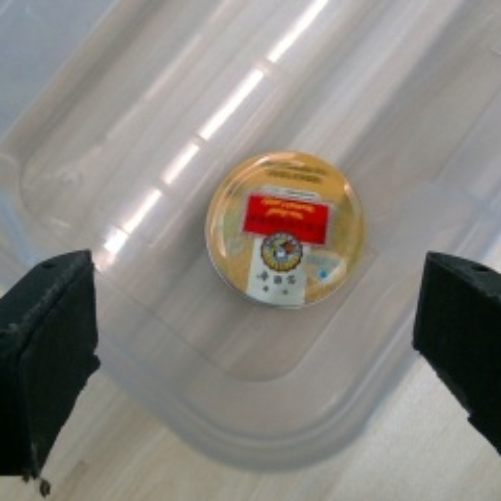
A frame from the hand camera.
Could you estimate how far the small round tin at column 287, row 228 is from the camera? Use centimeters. 20.1 cm
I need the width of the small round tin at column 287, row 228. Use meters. 0.070 m
